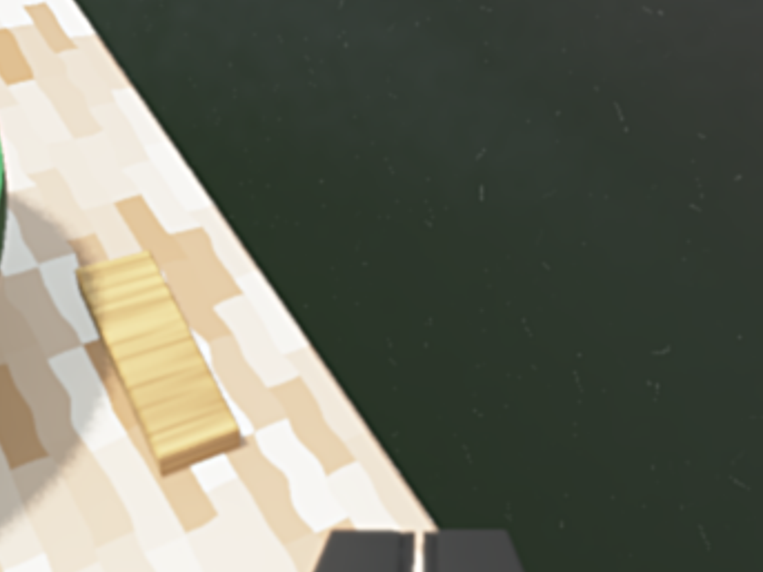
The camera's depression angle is 48°.
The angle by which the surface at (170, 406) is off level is 0°.
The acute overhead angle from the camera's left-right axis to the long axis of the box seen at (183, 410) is 61°.
